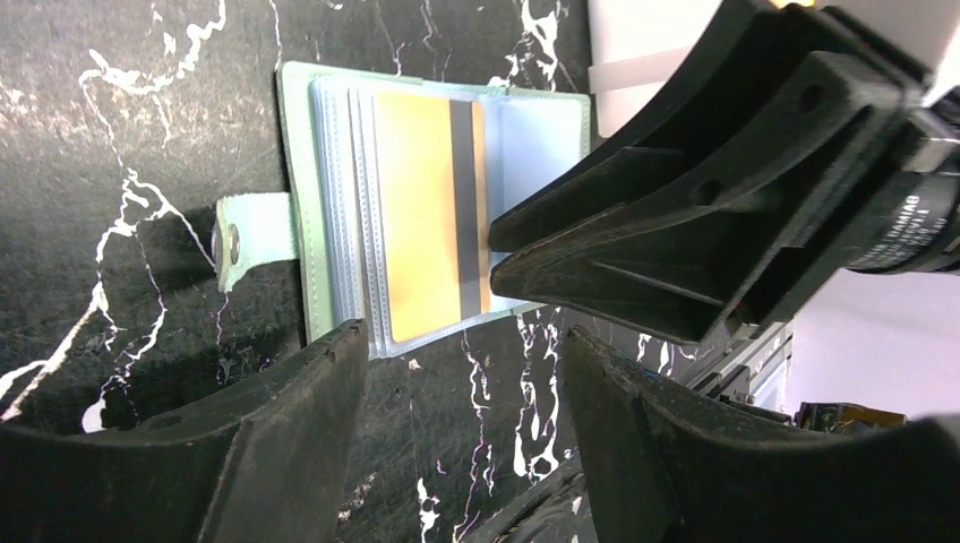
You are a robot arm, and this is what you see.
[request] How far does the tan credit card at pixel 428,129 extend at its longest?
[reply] That's around 8.7 centimeters.
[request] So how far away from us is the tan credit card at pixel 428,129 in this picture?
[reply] Depth: 17.6 centimeters.
